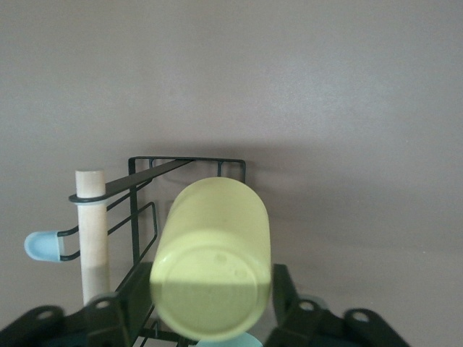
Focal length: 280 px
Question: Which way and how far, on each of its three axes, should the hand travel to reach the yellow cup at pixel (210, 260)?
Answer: The arm brings its fingertips to the yellow cup at pixel (210, 260) by translating the gripper 0.0 centimeters to the left, 2.2 centimeters up and 2.8 centimeters back.

